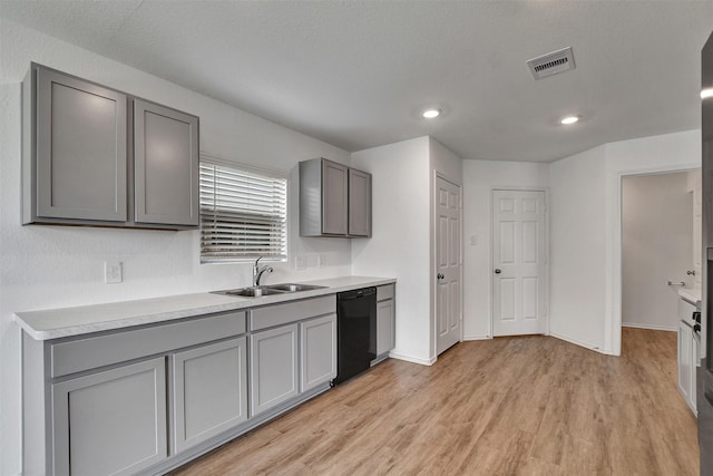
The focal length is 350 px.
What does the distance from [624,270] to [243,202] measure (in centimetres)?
555

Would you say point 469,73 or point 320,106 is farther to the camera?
point 320,106

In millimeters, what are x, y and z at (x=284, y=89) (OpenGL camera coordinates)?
(-523, 1078, -2564)

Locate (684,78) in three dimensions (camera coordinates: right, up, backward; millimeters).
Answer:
(2237, 1086, -2404)

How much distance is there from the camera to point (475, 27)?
1854mm

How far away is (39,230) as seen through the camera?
1.89 meters

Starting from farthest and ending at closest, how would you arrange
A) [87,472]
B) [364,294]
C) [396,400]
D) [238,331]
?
[364,294] → [396,400] → [238,331] → [87,472]

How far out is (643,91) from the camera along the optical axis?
2.63 metres

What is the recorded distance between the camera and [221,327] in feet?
6.95

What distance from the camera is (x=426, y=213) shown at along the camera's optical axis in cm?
364

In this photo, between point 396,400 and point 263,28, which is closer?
point 263,28

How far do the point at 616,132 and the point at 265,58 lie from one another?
3.46 m

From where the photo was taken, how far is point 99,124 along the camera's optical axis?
1869 millimetres

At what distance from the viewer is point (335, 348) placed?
302 cm

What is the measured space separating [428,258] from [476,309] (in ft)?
4.90

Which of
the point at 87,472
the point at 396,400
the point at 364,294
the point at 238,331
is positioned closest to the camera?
the point at 87,472

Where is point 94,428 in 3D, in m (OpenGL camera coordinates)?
(-1.21, -0.88, -1.62)

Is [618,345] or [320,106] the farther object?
[618,345]

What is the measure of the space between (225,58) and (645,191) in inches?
229

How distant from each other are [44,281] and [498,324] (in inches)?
183

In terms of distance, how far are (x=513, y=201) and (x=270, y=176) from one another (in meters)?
3.29

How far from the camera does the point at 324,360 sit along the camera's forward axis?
9.50 ft

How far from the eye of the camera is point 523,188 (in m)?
4.75
